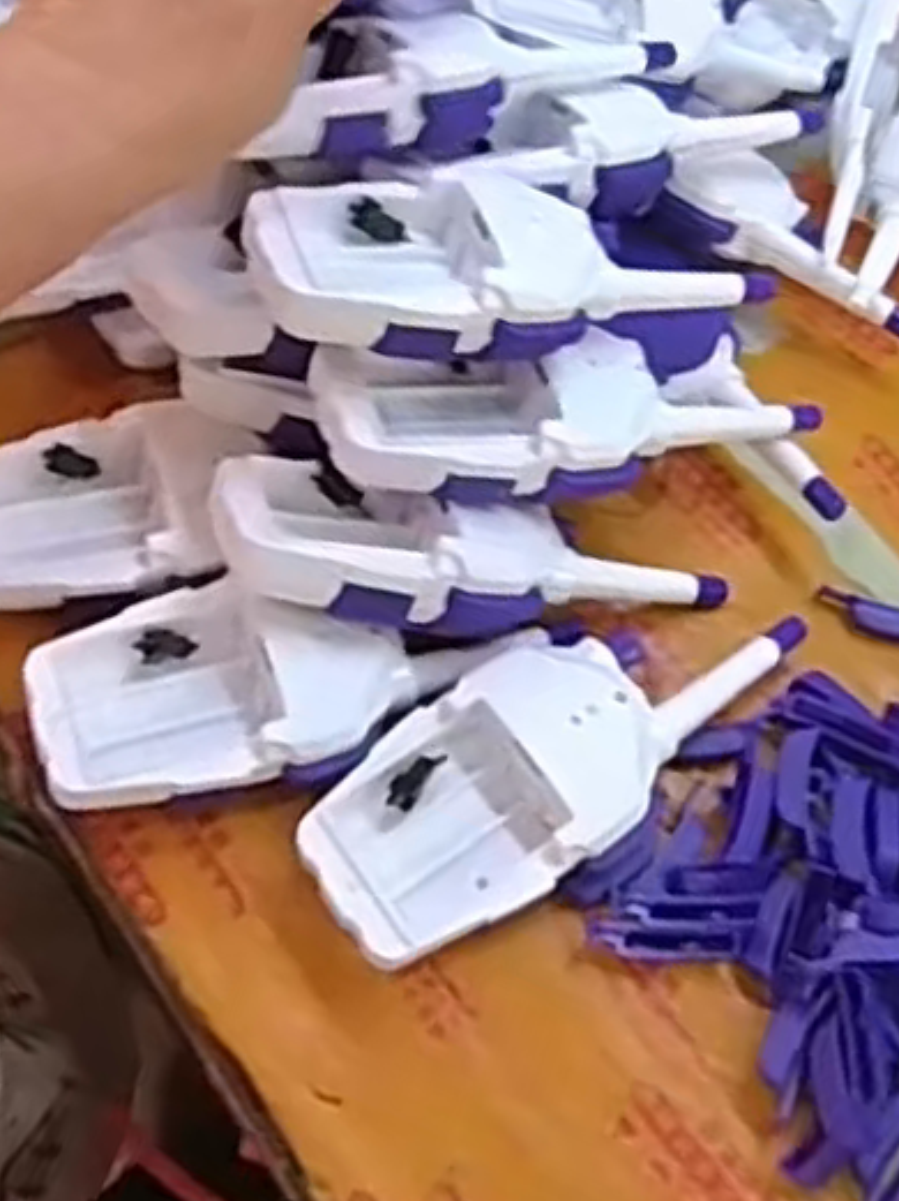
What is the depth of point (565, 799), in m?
0.429
